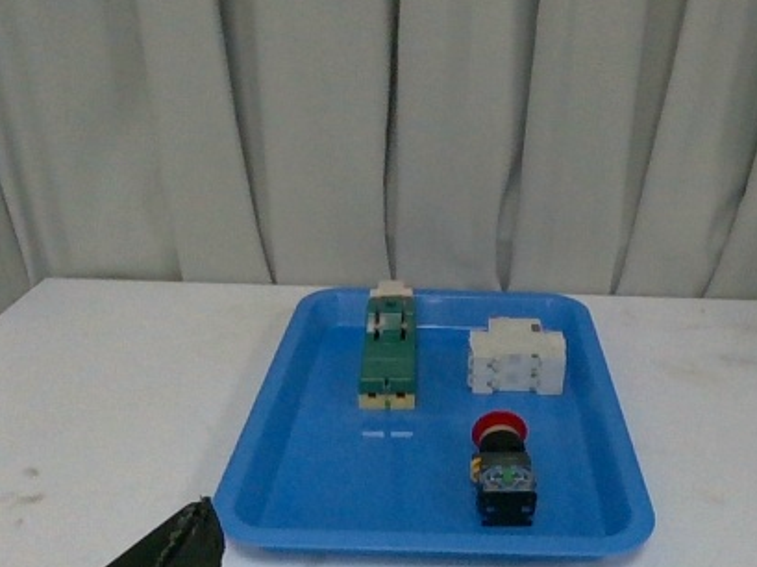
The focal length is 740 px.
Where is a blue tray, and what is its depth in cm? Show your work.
Position in the image: (334, 491)
Opposite edges: (250, 418), (626, 426)
Size in pixels = sqrt((626 - 250)^2 + (426 - 418)^2) = 376 px
Actual size: about 25.8 cm
Depth = focal length * actual size / size in pixels = 740 * 25.8 / 376 = 50.8 cm
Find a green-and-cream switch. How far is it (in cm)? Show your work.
Position in the image: (389, 356)
Opposite edges: (363, 346), (415, 346)
Size in pixels = 415 - 363 = 52 px
Actual size: about 4.1 cm
Depth = focal length * actual size / size in pixels = 740 * 4.1 / 52 = 58.3 cm
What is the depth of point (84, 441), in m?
0.54
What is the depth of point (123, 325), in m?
0.68
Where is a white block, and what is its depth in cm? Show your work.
Position in the image: (515, 360)
Opposite edges: (469, 355), (565, 355)
Size in pixels = 565 - 469 = 96 px
Actual size: about 7.5 cm
Depth = focal length * actual size / size in pixels = 740 * 7.5 / 96 = 57.8 cm
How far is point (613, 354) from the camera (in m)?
0.66
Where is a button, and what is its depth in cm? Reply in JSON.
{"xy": [502, 475], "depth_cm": 46.0}
